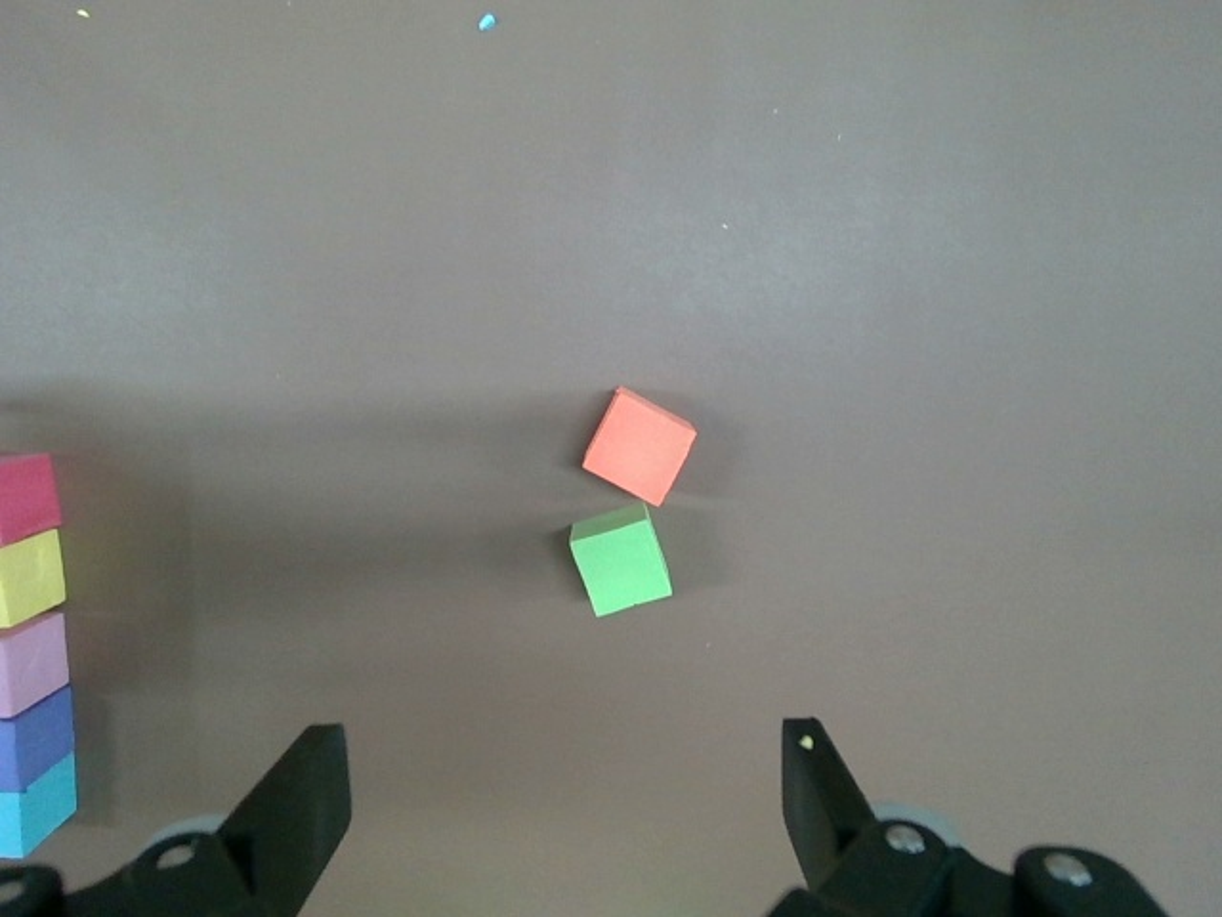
Determine if the pink block at pixel (27, 478) sits right or left of the green cube at pixel (617, 553) in the picture.
=> Left.
Which way across the photo must the yellow cube at pixel (31, 564) be dragged so that it reaches the green cube at pixel (617, 553)? Answer right or left.
=> Right.
To get the orange block at pixel (638, 449) over to the yellow cube at pixel (31, 564), would it have to go right or left in the image?
=> Left.
Check this for me: is the orange block at pixel (638, 449) narrower than 10 cm? Answer yes or no.
=> Yes.
